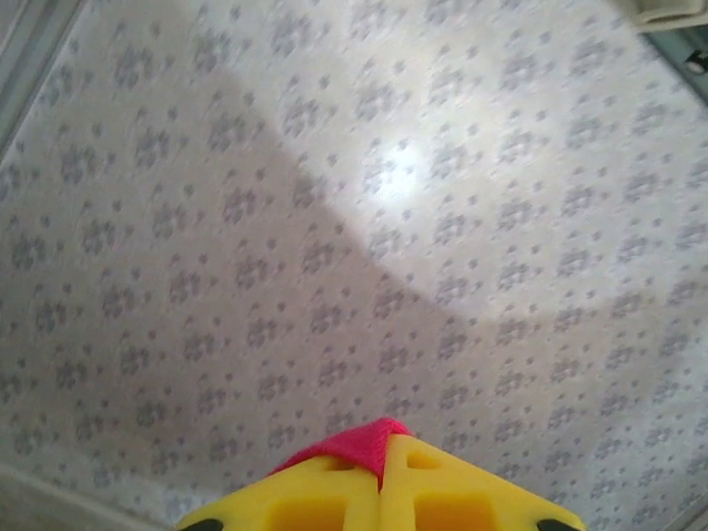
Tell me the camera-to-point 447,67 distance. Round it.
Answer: ~0.58 m.
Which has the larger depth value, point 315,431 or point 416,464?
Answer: Point 315,431.
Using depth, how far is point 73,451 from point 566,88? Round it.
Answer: ~0.82 m.
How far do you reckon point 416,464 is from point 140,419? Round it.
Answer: ~0.73 m.
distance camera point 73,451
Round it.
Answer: ~0.72 m.
